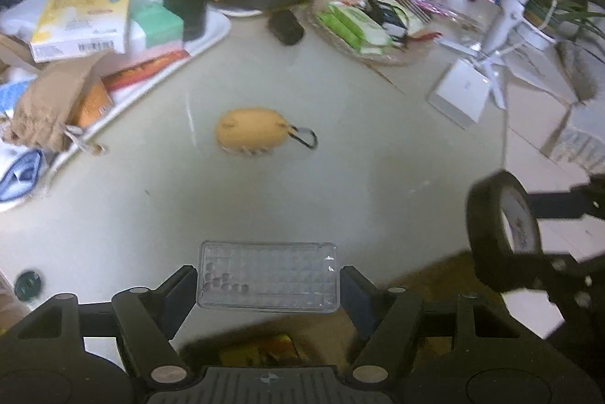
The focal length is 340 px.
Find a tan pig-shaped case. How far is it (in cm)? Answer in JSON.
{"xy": [251, 130], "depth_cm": 30.9}
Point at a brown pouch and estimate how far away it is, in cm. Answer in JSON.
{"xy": [46, 104], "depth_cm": 26.9}
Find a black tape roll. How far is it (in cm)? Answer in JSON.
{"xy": [500, 231], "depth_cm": 14.5}
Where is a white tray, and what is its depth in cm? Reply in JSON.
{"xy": [198, 44], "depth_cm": 42.9}
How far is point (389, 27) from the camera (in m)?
0.482
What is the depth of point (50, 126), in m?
0.265
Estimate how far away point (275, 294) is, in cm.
12.9
